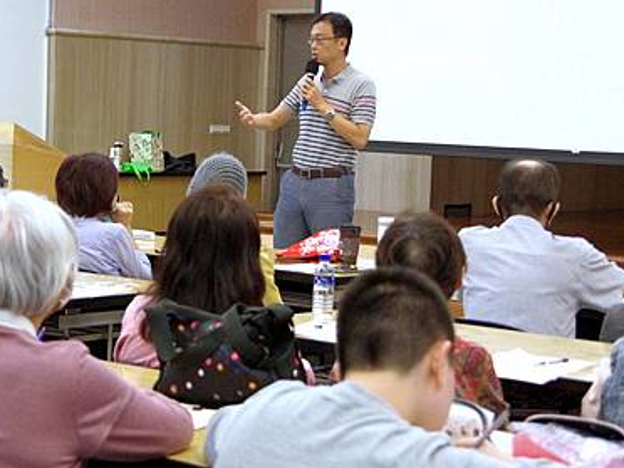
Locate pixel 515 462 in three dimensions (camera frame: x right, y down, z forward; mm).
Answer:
(290, 325, 2024)

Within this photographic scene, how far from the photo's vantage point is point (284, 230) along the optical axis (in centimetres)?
710

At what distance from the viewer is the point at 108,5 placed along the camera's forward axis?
1110 cm

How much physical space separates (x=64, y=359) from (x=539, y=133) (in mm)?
6561

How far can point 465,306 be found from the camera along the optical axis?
16.1 ft

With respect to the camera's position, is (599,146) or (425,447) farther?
(599,146)

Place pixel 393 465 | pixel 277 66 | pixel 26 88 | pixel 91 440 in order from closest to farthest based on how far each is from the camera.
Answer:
pixel 393 465 → pixel 91 440 → pixel 26 88 → pixel 277 66

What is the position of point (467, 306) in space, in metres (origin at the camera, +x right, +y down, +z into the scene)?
(0.53, 0.25, 4.87)

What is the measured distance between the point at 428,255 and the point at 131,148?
816 centimetres

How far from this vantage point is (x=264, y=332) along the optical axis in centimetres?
278

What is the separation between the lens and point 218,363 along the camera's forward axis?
2.80 metres

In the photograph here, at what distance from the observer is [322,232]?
252 inches

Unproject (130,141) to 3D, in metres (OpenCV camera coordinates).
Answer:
(-1.46, -0.74, 11.27)

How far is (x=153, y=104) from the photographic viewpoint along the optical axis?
456 inches

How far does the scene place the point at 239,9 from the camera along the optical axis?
1245 centimetres

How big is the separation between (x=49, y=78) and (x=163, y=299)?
7718 mm

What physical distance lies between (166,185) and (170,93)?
105 centimetres

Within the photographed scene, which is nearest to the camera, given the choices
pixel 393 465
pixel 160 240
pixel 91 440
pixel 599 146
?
pixel 393 465

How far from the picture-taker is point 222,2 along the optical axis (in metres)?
12.2

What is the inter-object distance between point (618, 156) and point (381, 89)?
1.72 m

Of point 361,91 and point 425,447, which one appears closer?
point 425,447

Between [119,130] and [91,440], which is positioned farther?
[119,130]

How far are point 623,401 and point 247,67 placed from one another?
9940 millimetres
